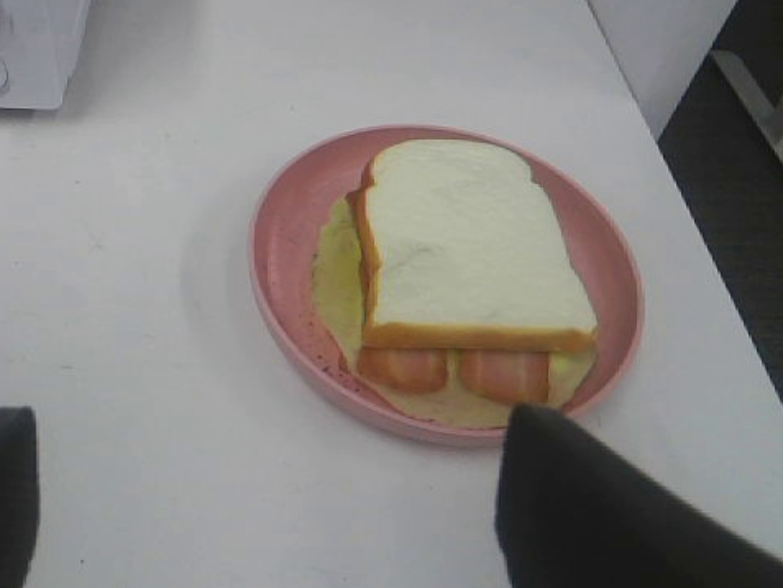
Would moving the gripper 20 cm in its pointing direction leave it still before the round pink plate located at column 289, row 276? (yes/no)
Yes.

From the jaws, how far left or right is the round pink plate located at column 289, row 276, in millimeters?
Right 16 mm.

